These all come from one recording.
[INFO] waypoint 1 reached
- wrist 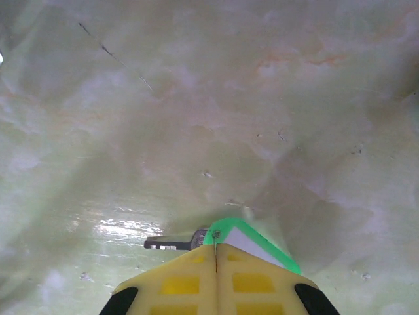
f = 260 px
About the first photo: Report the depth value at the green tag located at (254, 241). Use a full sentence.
Measured from the camera, the green tag located at (254, 241) is 0.106 m away.
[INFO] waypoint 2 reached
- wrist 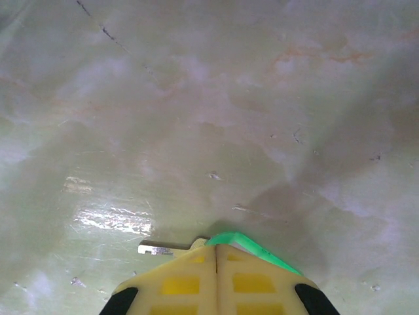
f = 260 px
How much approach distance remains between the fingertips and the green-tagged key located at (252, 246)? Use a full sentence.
Measured along the approach axis, the fingertips are short of the green-tagged key located at (252, 246) by 0.008 m.
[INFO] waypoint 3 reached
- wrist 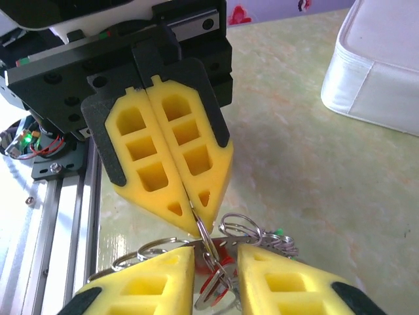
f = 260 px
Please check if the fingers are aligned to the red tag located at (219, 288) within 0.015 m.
no
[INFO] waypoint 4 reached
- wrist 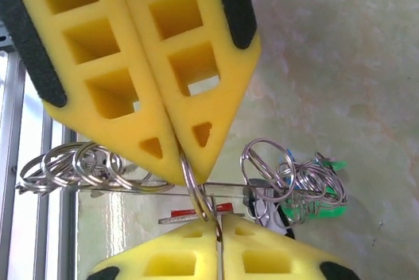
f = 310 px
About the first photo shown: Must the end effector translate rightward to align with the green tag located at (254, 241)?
yes
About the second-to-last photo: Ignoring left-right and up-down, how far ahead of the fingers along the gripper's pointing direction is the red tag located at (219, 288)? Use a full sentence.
Ignoring sideways offset, the red tag located at (219, 288) is ahead of the fingertips along the gripper's pointing direction by 0.011 m.
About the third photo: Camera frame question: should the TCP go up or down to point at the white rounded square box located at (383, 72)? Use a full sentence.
To be aimed dead at the white rounded square box located at (383, 72), I should move in my camera view up.
